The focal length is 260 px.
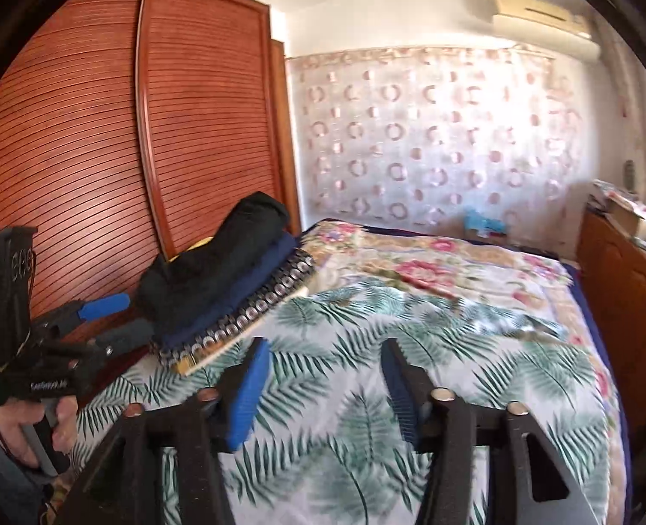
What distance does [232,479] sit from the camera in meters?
0.21

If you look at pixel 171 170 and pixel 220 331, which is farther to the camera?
pixel 171 170

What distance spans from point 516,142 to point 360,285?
1504 millimetres

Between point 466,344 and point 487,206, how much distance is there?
1639 mm

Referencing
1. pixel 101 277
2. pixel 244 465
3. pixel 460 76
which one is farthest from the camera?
pixel 460 76

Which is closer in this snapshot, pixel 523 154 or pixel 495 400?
pixel 495 400

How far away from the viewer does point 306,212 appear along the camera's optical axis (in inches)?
93.34

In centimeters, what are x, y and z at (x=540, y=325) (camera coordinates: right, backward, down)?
(74.2, -65.3, 20.4)

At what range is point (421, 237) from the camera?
4.422ft

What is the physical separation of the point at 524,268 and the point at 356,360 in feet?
3.60

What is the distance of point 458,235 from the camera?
5.858ft

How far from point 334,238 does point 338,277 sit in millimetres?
355

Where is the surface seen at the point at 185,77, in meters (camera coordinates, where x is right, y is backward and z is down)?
(-0.491, -0.679, -0.670)

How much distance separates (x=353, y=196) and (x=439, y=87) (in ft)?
3.65

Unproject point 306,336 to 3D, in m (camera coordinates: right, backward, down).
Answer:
(-0.026, -0.421, 0.120)

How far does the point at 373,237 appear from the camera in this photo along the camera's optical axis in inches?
54.26

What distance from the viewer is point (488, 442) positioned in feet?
0.19

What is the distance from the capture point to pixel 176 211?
0.81 meters

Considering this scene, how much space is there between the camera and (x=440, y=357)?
0.34 metres

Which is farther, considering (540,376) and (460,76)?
(460,76)

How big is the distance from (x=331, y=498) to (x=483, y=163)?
1932mm

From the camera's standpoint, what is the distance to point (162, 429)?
5.9cm

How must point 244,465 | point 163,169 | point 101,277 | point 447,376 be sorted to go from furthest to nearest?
point 163,169 → point 101,277 → point 447,376 → point 244,465
